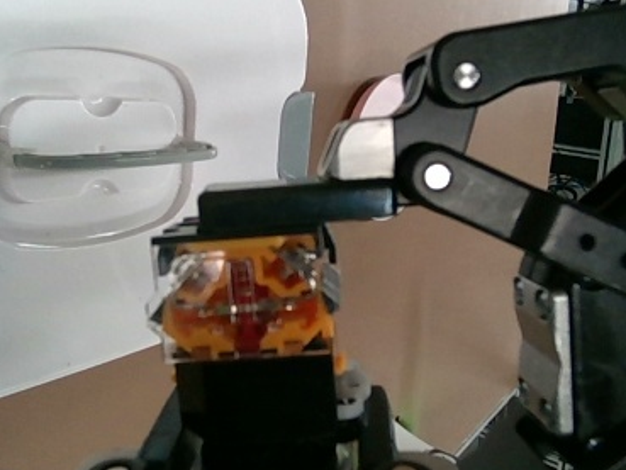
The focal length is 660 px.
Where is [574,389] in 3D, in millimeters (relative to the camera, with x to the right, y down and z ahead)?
(61, 36, 155)

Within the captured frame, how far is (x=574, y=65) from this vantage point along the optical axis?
0.14 m

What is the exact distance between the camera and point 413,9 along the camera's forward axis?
2.685 feet

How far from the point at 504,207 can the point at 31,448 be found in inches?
19.13

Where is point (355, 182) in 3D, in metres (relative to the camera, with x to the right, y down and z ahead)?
(0.009, -0.011, 0.141)

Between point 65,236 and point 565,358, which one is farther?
point 65,236

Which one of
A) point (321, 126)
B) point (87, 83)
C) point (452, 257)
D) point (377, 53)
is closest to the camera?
point (87, 83)

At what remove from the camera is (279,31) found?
0.41m

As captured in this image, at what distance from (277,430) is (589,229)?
0.263 ft

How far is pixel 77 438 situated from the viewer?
0.55 meters

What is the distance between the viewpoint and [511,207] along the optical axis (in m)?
0.14

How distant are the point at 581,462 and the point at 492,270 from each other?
3.636 feet

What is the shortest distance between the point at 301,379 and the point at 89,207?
0.23 metres

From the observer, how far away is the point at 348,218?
0.14 meters

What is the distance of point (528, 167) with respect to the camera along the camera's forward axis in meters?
1.29

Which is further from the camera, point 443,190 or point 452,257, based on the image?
point 452,257

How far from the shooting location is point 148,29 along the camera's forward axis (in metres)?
0.34

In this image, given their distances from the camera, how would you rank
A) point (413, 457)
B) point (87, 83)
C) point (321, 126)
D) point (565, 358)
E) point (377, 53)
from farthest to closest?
1. point (377, 53)
2. point (321, 126)
3. point (87, 83)
4. point (565, 358)
5. point (413, 457)

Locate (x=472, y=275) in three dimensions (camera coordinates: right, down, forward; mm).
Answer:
(280, 70, 1157)

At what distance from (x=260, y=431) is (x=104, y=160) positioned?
0.741ft

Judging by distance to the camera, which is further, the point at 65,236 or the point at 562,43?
the point at 65,236

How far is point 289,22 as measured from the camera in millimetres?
416

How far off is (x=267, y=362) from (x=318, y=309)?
14mm
